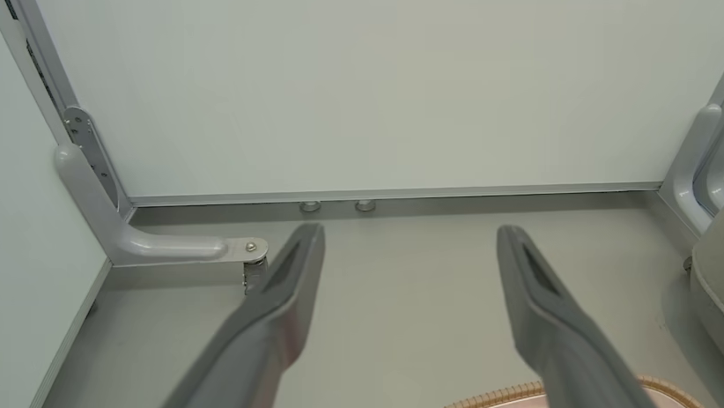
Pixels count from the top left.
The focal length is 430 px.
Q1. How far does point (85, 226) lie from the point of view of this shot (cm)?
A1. 61.6

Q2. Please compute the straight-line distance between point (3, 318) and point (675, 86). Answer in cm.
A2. 96.5

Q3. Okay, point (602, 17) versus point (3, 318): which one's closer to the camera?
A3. point (3, 318)

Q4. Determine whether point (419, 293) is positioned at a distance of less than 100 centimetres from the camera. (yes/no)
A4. Yes.

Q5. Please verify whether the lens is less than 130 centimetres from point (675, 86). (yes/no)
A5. Yes.

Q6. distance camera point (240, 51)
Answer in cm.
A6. 63.8

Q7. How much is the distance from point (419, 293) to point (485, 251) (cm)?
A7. 16.4

